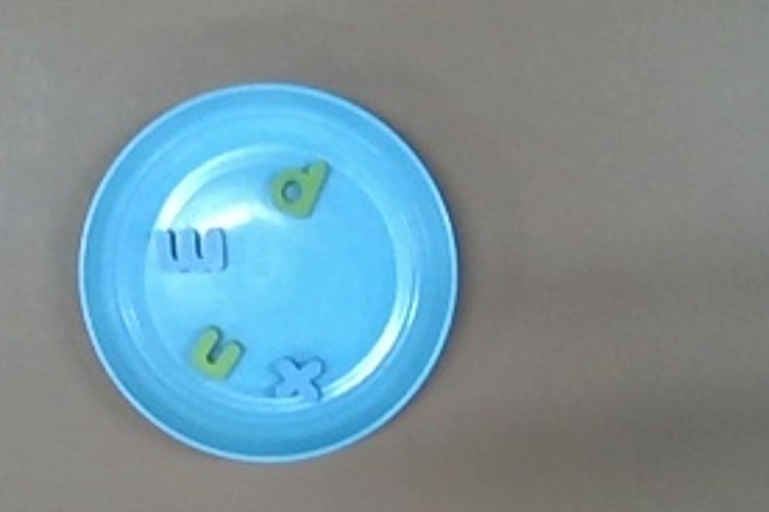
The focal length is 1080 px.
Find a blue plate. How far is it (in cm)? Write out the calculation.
Pixel: (388, 304)
Edges: (79, 274), (458, 274)
Size in the image = 458 - 79 = 379 px
Actual size ≈ 20.1 cm
Distance from the camera = focal length × actual size / size in the image = 1080 × 20.1 / 379 = 57.3 cm
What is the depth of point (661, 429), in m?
0.610
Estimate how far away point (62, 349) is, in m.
0.602
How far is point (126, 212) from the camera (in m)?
0.579
